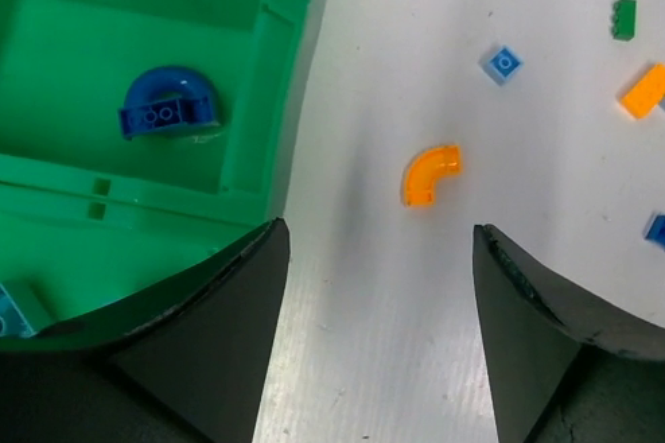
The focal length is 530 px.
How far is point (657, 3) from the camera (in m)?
0.325
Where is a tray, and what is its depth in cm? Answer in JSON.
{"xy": [51, 32], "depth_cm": 29.6}
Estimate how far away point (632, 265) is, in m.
0.298
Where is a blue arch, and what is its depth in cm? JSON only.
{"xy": [168, 103], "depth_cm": 27.5}
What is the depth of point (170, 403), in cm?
7.5
